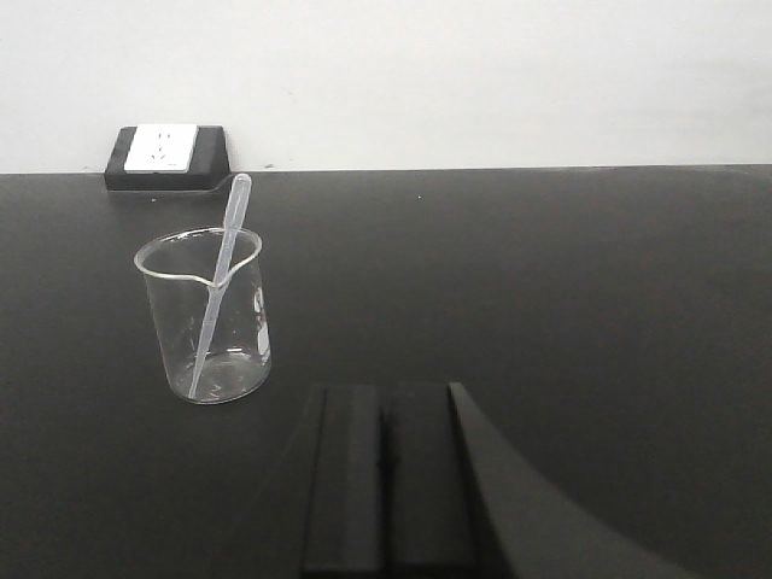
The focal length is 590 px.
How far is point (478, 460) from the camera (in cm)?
8.9
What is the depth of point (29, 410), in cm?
39.2
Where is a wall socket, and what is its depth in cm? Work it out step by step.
Position in the image: (162, 147)
Opposite edges: (129, 148), (193, 148)
Span in pixels = 193 − 129 = 64 px
Real span ≈ 8.8 cm
Depth = focal length × real span ÷ span in pixels = 590 × 8.8 ÷ 64 = 81.1 cm
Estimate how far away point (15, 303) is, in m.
0.529
